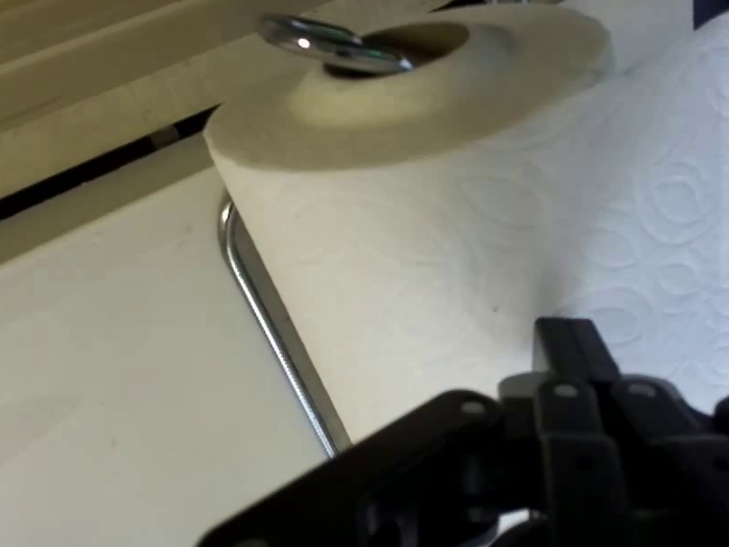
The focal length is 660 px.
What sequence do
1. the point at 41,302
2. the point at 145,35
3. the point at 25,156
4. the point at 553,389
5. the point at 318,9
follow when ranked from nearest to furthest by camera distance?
1. the point at 553,389
2. the point at 41,302
3. the point at 25,156
4. the point at 318,9
5. the point at 145,35

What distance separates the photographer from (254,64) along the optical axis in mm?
302

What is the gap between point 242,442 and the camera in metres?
0.309

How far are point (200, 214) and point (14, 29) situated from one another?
64.2cm

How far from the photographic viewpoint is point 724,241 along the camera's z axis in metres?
0.192

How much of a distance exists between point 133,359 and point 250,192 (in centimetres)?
12.5

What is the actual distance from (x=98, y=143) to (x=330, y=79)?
14.1cm

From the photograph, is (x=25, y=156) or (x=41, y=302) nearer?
(x=41, y=302)

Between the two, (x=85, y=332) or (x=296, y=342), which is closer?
(x=85, y=332)

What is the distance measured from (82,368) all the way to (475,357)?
6.34 inches

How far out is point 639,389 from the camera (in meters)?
0.121

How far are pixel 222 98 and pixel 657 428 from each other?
245 mm

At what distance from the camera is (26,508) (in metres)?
0.269

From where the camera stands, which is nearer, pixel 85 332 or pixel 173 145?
pixel 85 332

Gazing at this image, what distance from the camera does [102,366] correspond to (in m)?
0.265

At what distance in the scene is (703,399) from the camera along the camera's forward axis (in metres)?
0.224

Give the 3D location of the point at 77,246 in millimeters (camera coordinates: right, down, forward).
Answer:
(-100, -9, 247)

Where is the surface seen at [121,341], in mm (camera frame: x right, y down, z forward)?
(-92, 26, 266)

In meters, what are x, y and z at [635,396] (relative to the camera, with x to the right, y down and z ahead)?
(0.051, 0.023, 0.119)

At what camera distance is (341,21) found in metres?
0.313

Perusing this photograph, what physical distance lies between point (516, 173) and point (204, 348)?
6.93 inches

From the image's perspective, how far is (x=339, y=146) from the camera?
0.160 meters

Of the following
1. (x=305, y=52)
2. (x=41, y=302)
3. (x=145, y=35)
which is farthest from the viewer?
(x=145, y=35)
